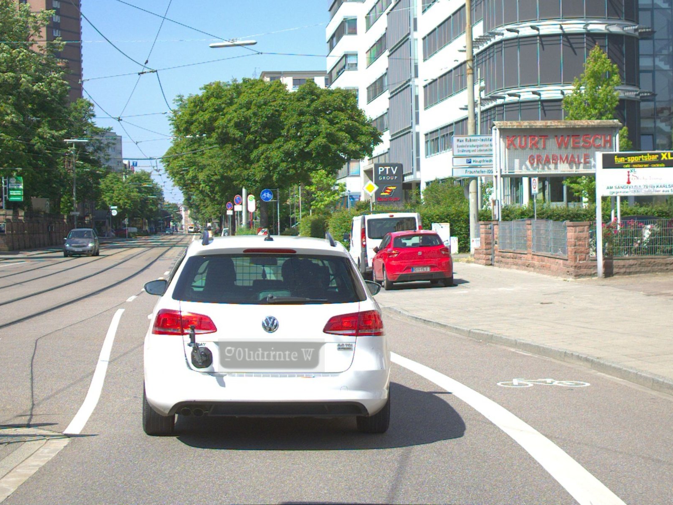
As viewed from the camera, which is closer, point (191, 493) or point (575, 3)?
point (191, 493)

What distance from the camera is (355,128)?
74.2 m

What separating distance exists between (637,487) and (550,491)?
1.73 feet

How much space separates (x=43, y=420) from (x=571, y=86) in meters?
59.9

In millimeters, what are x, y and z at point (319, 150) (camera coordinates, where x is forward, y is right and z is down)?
(72640, -847, -5124)

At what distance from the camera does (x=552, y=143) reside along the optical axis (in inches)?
1873

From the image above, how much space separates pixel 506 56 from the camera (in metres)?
71.9

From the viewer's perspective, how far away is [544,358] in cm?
1673

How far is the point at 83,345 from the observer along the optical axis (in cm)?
1881

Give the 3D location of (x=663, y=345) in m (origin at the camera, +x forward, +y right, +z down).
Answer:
(16.84, 3.81, 1.08)

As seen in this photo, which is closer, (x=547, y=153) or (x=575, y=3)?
(x=547, y=153)

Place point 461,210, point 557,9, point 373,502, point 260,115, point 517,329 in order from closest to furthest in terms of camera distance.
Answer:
point 373,502
point 517,329
point 461,210
point 557,9
point 260,115

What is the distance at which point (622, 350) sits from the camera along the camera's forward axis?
1677 cm

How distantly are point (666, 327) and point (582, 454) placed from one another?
10167 mm

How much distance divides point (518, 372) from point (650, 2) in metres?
58.3

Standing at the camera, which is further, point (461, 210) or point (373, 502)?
point (461, 210)

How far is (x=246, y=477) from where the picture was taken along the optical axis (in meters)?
8.72

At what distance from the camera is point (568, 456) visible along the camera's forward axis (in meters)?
9.49

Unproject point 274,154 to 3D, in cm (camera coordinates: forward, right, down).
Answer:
(7053, -305, -477)

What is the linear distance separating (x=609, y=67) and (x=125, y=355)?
51.3 metres

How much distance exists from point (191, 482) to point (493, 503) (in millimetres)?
1885

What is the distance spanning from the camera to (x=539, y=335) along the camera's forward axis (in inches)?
753

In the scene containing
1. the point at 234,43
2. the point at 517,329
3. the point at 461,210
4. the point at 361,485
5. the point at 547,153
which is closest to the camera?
the point at 361,485
